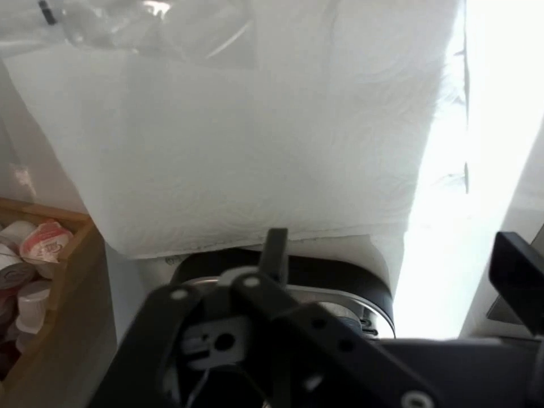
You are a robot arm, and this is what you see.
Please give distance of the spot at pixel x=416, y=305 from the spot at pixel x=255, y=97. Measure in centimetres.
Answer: about 22.9 cm
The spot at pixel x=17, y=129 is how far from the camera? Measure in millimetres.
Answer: about 316 mm
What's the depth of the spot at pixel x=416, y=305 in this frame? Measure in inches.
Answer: about 14.2 in
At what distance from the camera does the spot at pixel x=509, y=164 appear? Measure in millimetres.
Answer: about 270 mm
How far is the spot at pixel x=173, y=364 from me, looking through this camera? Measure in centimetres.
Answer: about 9.1 cm
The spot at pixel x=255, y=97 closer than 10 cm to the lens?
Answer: no
